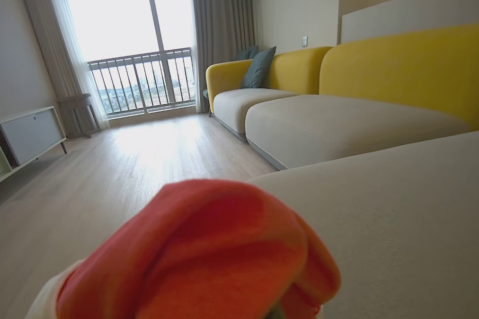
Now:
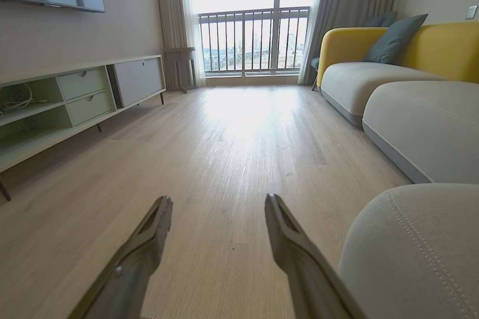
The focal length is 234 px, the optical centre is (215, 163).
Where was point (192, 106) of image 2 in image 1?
[98, 150]
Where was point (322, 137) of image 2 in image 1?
[219, 155]
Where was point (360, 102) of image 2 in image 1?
[241, 122]
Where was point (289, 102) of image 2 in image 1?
[191, 131]
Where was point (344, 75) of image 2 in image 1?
[226, 102]
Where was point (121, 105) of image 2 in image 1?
[16, 164]
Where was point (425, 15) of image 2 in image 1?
[274, 47]
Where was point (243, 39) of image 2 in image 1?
[137, 80]
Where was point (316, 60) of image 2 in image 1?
[206, 91]
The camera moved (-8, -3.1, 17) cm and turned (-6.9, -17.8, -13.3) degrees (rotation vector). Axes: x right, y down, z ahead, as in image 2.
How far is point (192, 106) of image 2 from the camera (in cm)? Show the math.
In image 1: (98, 150)
Lens distortion: small
Without the rotation = (98, 150) rotated by (6.9, 17.8, 13.3) degrees = (186, 107)
Shift in x = 186 − 192 = -6 px, too small to triangulate
Depth ≈ 247.3 cm
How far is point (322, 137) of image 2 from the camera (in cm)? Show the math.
In image 1: (219, 155)
Lens distortion: small
Without the rotation = (219, 155) rotated by (6.9, 17.8, 13.3) degrees = (300, 135)
Shift in x = 300 − 322 = -22 px
Pixels from centre = 300 − 215 = 85 px
Depth = (focal length × move right − pixels from centre × move ahead) / shift = (234 × (-8) − 85 × 17) / (-22) = (-1872 − 1445) / (-22) = -3317 / (-22) = 150.8 cm
